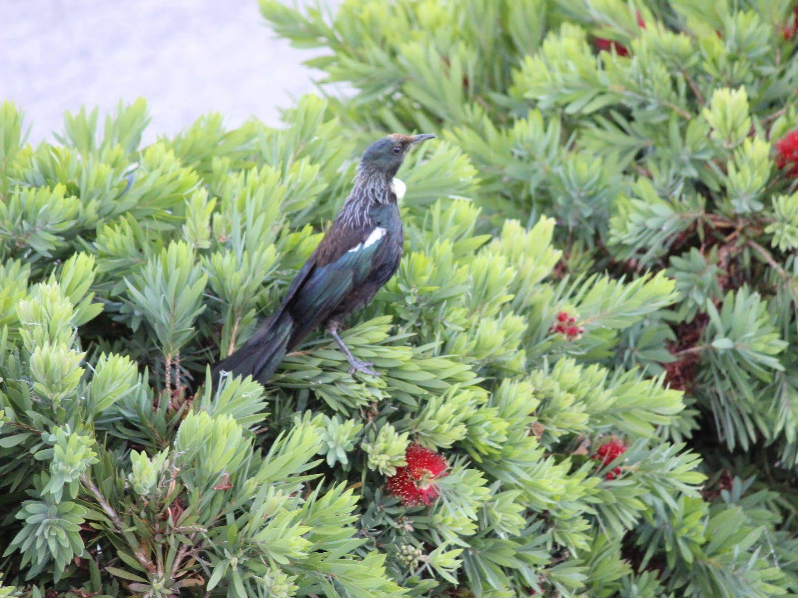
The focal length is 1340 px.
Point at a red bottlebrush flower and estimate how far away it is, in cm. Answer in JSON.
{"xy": [418, 476], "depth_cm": 113.8}
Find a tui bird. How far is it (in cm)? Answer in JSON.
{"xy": [336, 266], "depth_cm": 122.8}
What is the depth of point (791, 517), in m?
1.558
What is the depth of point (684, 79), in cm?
166.8
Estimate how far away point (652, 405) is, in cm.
134.0
